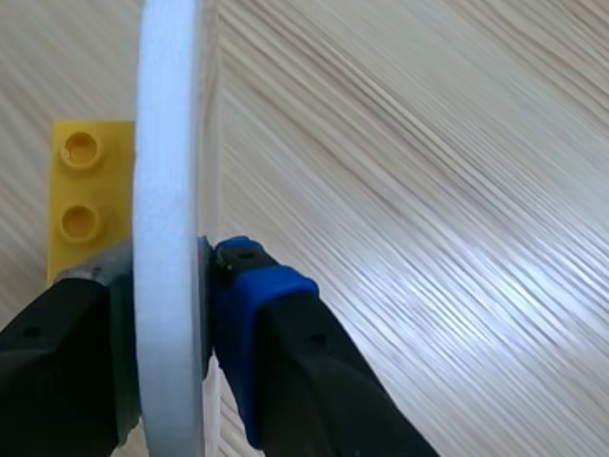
Seen from the camera, which is farther off, the white disc at (176, 68) or the yellow studded brick at (81, 192)?
Answer: The yellow studded brick
Seen from the camera, which is farther off, the surface at (73, 212) or the surface at (234, 115)?
Answer: The surface at (234, 115)
Seen from the camera, which is farther off, the surface at (576, 58) or the surface at (250, 404)?
Answer: The surface at (576, 58)
Seen from the camera, which is farther off, the surface at (586, 37) or the surface at (55, 449)?
Answer: The surface at (586, 37)
